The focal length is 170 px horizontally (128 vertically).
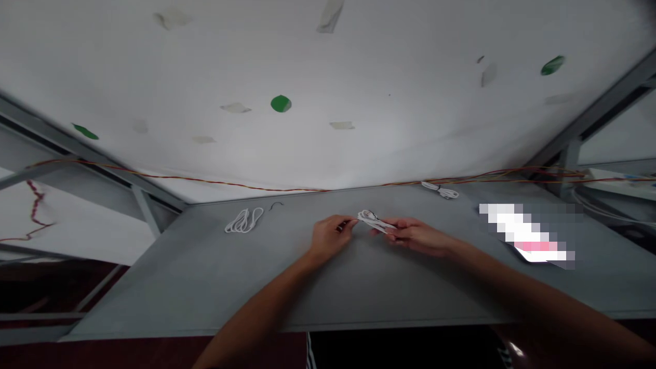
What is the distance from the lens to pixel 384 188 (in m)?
0.527

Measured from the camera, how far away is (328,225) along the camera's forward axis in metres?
0.331

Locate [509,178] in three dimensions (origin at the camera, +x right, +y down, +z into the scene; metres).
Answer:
(0.555, -0.025, 0.478)

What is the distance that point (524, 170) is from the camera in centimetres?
48.0

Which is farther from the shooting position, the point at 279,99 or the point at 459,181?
the point at 459,181

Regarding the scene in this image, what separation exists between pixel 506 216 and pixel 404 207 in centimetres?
35.3

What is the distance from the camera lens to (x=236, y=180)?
0.533 metres

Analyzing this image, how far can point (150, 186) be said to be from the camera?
21.18 inches

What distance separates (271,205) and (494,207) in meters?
0.708

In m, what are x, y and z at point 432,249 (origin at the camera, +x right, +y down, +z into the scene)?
(0.182, 0.149, 0.280)

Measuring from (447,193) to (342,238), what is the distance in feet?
1.154

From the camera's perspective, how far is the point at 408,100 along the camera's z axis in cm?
37.0

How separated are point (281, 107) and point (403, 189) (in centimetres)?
43.4

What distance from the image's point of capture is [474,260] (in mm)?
258

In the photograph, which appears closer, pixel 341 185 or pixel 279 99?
pixel 279 99

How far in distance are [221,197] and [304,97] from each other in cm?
48.9

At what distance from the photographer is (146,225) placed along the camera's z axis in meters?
0.568

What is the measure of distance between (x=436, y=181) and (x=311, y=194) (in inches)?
15.73

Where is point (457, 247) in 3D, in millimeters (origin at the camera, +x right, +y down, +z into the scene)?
(213, 137, 264)

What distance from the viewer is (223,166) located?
0.516m
